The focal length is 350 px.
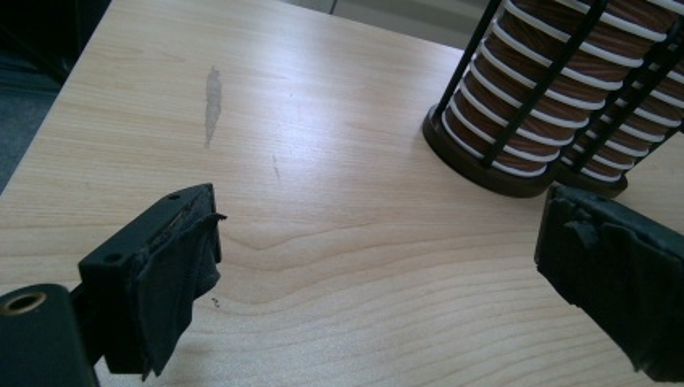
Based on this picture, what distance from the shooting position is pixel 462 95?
25.1 centimetres

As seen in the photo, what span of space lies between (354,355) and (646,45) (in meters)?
0.22

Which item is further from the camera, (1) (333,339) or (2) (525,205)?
(2) (525,205)

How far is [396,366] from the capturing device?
0.13 metres

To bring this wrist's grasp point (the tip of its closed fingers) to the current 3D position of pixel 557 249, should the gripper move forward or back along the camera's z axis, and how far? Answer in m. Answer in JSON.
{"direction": "back", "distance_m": 0.024}

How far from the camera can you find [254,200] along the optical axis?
0.561 feet

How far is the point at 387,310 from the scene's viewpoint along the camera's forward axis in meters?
0.15

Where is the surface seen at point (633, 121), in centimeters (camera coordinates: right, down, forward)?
(21.3, -5.3, 25.5)

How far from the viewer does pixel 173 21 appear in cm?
28.6

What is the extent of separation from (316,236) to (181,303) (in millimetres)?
93

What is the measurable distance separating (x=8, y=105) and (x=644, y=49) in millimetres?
1404

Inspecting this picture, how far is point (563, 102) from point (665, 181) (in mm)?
284

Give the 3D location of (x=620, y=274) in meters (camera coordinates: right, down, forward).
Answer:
(0.058, 0.017, 0.073)

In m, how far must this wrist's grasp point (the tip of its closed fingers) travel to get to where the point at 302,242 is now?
0.06

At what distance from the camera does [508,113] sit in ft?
0.73

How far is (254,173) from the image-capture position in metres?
0.18

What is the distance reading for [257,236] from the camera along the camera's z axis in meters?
0.16

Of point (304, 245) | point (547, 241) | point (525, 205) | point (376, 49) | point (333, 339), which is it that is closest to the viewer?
point (547, 241)

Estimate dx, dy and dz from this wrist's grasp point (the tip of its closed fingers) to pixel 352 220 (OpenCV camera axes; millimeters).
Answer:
(-4, 6, 68)

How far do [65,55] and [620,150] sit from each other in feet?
4.67

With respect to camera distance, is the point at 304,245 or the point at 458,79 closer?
the point at 304,245

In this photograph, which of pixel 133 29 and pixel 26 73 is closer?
pixel 133 29

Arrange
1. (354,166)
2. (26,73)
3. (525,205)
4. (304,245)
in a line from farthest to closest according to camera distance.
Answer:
(26,73), (525,205), (354,166), (304,245)

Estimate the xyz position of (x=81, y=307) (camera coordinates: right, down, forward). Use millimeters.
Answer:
(-46, 20, 61)

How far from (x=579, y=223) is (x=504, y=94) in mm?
159

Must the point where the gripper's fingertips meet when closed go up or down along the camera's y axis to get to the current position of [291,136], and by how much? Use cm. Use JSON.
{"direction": "up", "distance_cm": 4.3}

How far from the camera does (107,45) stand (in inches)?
9.07
